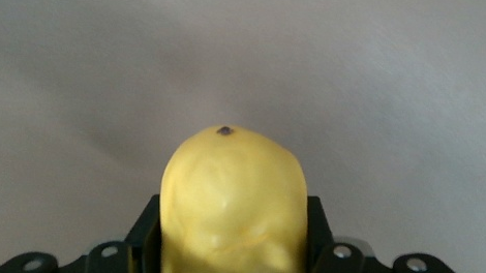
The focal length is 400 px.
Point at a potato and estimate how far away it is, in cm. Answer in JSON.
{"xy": [228, 222], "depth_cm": 11.4}
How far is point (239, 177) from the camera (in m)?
0.118
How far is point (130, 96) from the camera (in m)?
0.250
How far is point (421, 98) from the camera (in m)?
0.265
